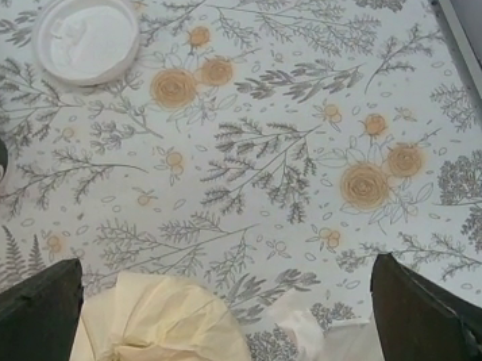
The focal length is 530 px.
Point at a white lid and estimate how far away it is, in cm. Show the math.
Pixel: (85, 33)
Opposite edges: (32, 41), (138, 29)
Size in pixels = sqrt((138 - 32)^2 + (41 - 29)^2) = 107 px
Real size ≈ 9.3 cm
Depth = focal length * real size / size in pixels = 530 * 9.3 / 107 = 46.1 cm
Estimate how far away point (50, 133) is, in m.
0.448
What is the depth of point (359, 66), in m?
0.462
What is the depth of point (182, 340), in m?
0.283
